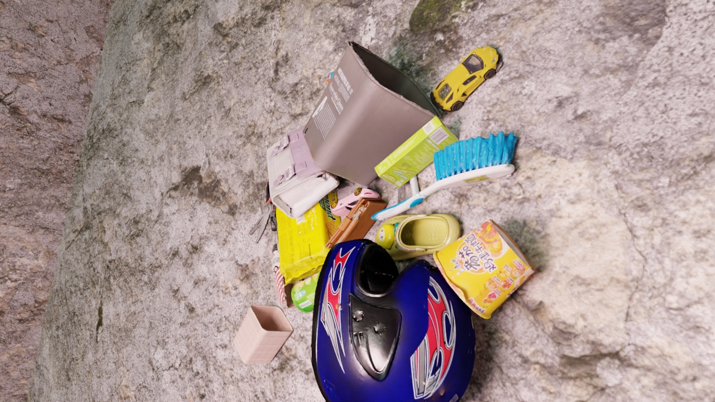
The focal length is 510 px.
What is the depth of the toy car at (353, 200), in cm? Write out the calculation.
Opposite edges: (332, 213), (375, 190)
Physical span across the view: about 10.6 cm
Span in pixels = sqrt((375 - 332)^2 + (213 - 190)^2) = 49 px
Depth = focal length * physical span / span in pixels = 510 * 10.6 / 49 = 110.3 cm
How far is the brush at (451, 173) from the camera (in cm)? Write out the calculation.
Opposite edges: (371, 216), (514, 165)
Physical span across the view: about 28.9 cm
Span in pixels = sqrt((514 - 371)^2 + (216 - 165)^2) = 152 px
Depth = focal length * physical span / span in pixels = 510 * 28.9 / 152 = 97.0 cm
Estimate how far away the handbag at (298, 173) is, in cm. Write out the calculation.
Opposite edges: (272, 145), (314, 205)
Physical span across the view: about 16.7 cm
Span in pixels = sqrt((314 - 272)^2 + (205 - 145)^2) = 73 px
Depth = focal length * physical span / span in pixels = 510 * 16.7 / 73 = 116.7 cm
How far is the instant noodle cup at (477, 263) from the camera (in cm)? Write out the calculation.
Opposite edges: (435, 252), (490, 317)
Physical span across the view: about 13.9 cm
Span in pixels = sqrt((490 - 435)^2 + (317 - 252)^2) = 85 px
Depth = focal length * physical span / span in pixels = 510 * 13.9 / 85 = 83.4 cm
